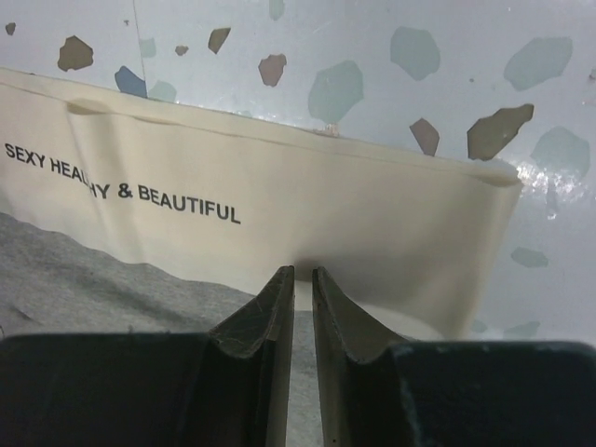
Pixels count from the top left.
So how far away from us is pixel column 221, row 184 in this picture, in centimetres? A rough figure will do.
In this image, the depth of pixel column 221, row 184 is roughly 15 centimetres.
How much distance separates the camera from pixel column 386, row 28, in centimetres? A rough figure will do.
In this image, the depth of pixel column 386, row 28 is roughly 10 centimetres.
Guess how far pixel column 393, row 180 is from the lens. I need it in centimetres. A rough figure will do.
Seen from the camera, pixel column 393, row 180 lies at a depth of 12 centimetres.
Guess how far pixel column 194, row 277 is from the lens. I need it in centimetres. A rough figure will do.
Seen from the camera, pixel column 194, row 277 lies at a depth of 18 centimetres.
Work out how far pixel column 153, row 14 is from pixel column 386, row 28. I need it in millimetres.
The distance separating pixel column 153, row 14 and pixel column 386, row 28 is roughly 78 millimetres.
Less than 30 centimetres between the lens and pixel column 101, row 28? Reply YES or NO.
YES.
